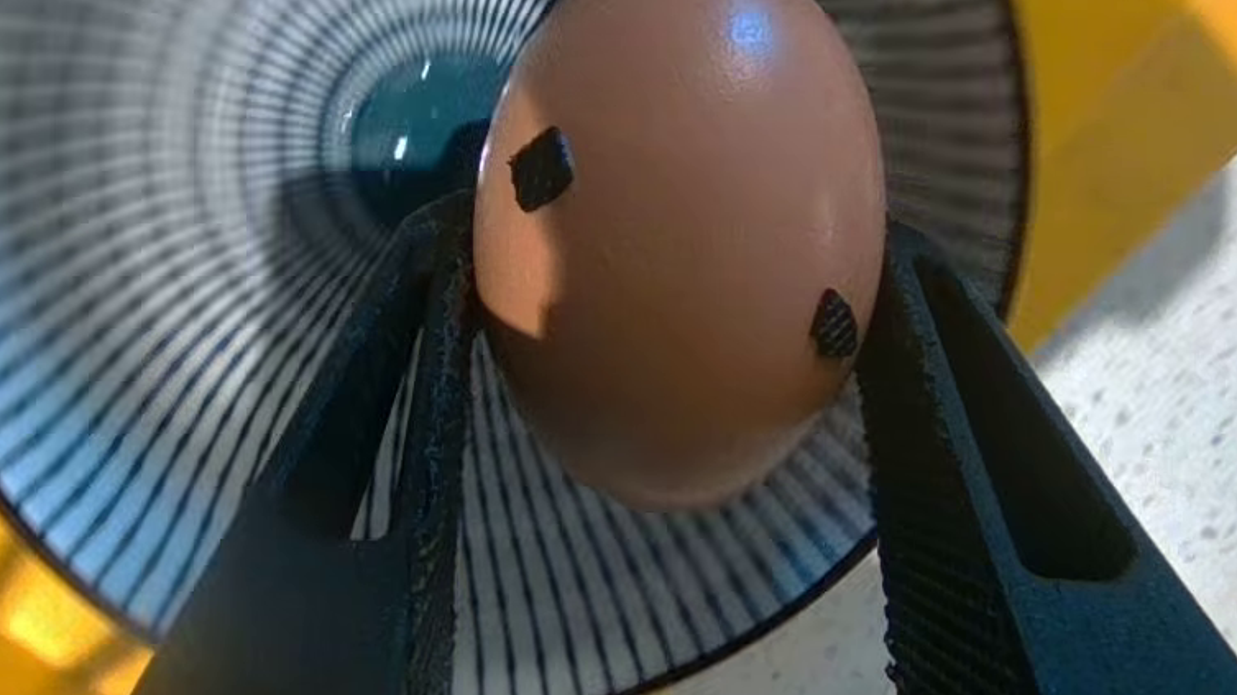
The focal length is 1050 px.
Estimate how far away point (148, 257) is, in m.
0.121
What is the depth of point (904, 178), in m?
0.127
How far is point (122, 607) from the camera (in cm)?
11.1
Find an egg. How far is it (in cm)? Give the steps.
Location: (682, 155)
Edge pixels: (473, 226), (884, 226)
Apparent size = 884 - 473 = 411 px
Physical size ≈ 3.8 cm
Distance = focal length · physical size / apparent size = 1050 · 3.8 / 411 = 9.7 cm
